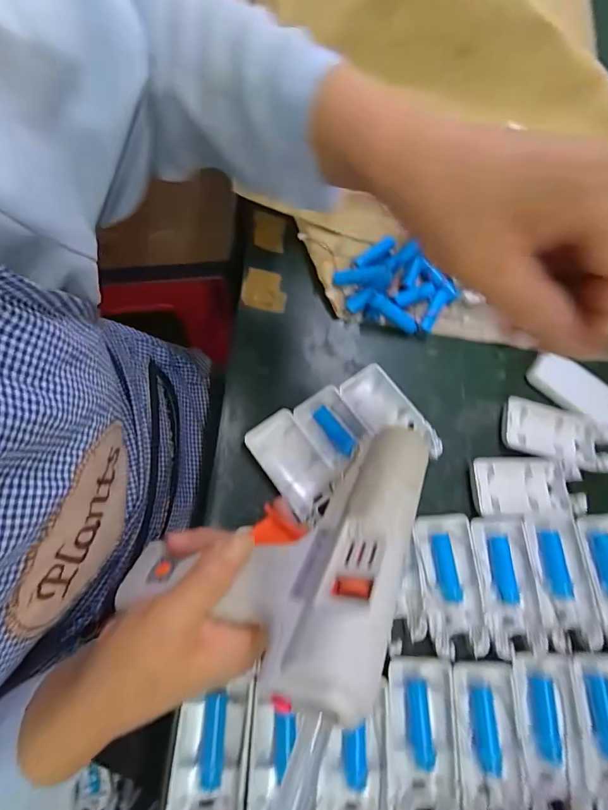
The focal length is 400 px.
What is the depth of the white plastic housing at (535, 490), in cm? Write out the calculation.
Edges: (472, 496), (585, 494)
Physical span ≈ 9.3 cm
Apparent span = √((585 - 472)² + (496 - 494)²) = 113 px
Depth = focal length × physical span / apparent span = 400 × 9.3 / 113 = 32.9 cm
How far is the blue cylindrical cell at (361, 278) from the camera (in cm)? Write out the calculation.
Edges: (332, 277), (390, 277)
Physical span ≈ 5.3 cm
Apparent span = 390 - 332 = 58 px
Depth = focal length × physical span / apparent span = 400 × 5.3 / 58 = 36.6 cm
